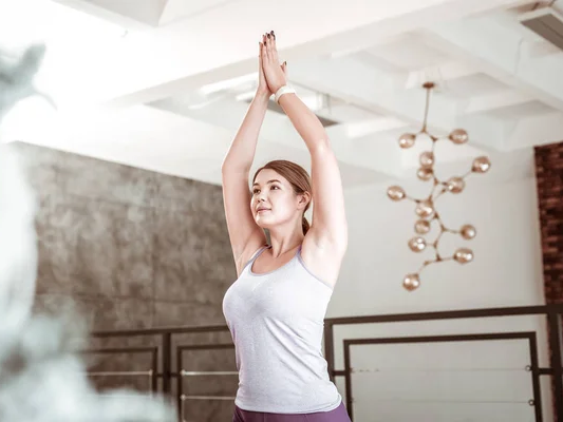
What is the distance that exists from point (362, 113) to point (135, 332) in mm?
3323

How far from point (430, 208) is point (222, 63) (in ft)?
7.55

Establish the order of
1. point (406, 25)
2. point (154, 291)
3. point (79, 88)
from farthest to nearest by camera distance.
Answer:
point (154, 291) → point (79, 88) → point (406, 25)

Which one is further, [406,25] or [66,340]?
[66,340]

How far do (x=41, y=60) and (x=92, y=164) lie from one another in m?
2.04

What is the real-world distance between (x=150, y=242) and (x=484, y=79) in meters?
3.52

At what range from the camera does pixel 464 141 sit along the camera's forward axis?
577 cm

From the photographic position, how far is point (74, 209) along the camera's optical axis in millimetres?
6981

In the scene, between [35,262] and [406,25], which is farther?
[35,262]

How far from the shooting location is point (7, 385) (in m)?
6.00

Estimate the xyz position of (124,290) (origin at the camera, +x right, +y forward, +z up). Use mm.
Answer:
(-1492, 7406, -756)

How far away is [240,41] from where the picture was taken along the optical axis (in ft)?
14.8

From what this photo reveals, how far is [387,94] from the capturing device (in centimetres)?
640

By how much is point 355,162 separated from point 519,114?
1.66 metres

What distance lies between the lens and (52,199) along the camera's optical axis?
6.77 metres

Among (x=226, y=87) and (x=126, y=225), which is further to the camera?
(x=126, y=225)

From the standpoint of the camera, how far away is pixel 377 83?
249 inches

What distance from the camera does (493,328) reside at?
8101mm

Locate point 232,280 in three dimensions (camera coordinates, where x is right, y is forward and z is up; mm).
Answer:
(-549, 8836, -781)

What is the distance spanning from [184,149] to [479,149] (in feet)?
9.69

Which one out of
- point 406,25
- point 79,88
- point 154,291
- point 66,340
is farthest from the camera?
point 154,291

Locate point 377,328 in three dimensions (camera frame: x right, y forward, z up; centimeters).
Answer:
(109, 895, -134)

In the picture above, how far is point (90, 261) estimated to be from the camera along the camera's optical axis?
7089 millimetres
